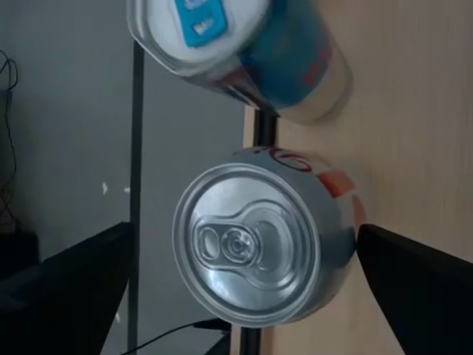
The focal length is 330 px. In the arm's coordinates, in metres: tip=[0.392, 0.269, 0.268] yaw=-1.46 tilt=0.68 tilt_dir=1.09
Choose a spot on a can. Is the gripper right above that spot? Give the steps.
Can: at (271, 215)
Going straight down, the gripper lands at: (250, 240)
Offset right in the picture ≈ 0.013 m
Offset up in the picture ≈ 0.010 m
Picture right, in the arm's axes = (cos(yaw), sin(yaw)) = (cos(-1.46), sin(-1.46)) = (0.111, -0.994)
Picture up, in the arm's axes = (-sin(yaw), cos(yaw)) = (0.994, 0.111)
Move = offset right × picture right + offset up × picture up = 0.013 × (0.111, -0.994) + 0.010 × (0.994, 0.111) = (0.011, -0.012) m
Goal = tip + move = (0.392, 0.269) + (0.011, -0.012) = (0.403, 0.257) m
Distance to move = √(0.011² + (-0.012)²) = 0.016 m
Lined up (within 0.02 m)? 0.016 < 0.02, so yes
